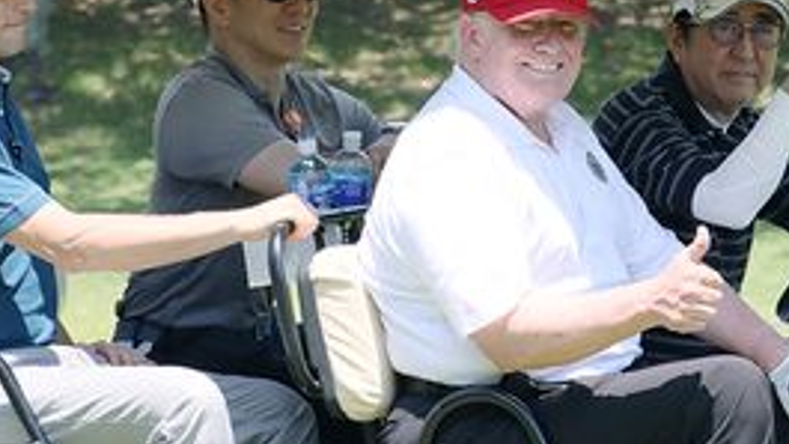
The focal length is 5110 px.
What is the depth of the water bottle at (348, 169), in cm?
928.9
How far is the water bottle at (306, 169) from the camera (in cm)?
907.0
